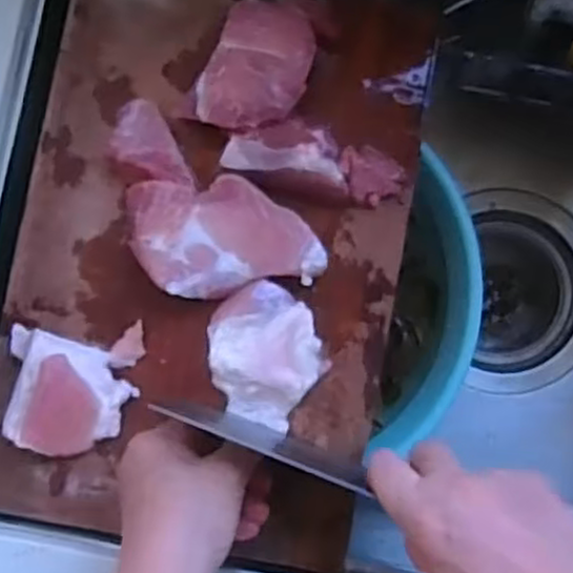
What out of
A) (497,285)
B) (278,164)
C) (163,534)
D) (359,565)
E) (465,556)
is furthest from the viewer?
(497,285)

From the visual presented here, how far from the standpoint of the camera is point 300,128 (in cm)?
48.7

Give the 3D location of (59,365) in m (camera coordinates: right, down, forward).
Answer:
(-0.135, 0.047, 0.481)

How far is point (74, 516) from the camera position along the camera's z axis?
20.04 inches

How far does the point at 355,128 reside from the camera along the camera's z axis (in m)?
0.51

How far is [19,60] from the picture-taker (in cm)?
51.5

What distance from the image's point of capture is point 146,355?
50.6cm

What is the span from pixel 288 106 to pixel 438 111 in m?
0.40

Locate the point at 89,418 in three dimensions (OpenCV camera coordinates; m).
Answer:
(-0.119, 0.081, 0.488)

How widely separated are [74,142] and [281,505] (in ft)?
0.88

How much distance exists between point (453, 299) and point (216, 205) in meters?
0.21

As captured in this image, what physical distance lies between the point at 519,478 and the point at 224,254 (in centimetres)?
21.6

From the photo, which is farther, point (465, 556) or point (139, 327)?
point (139, 327)

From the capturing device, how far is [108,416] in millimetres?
491

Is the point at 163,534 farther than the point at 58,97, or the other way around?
the point at 58,97

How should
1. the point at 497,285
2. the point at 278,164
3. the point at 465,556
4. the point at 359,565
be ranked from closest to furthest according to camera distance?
1. the point at 465,556
2. the point at 278,164
3. the point at 359,565
4. the point at 497,285

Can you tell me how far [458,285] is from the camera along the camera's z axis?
0.58m

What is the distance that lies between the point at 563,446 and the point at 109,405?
16.01 inches

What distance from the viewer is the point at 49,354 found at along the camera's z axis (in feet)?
1.58

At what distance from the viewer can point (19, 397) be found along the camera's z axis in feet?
1.60

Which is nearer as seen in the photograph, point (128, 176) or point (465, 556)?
point (465, 556)

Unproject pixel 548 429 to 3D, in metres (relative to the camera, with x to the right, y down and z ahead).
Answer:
(0.233, 0.127, 0.682)

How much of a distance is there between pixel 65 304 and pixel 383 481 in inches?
9.46
